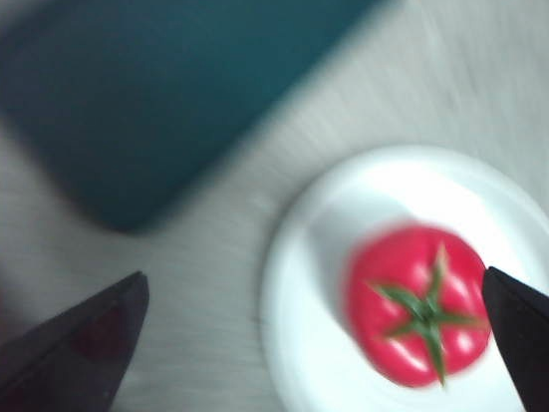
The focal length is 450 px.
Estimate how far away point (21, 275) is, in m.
0.252
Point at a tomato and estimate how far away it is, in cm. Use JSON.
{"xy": [414, 306], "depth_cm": 20.4}
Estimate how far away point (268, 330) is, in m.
0.246
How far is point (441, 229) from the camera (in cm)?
22.1
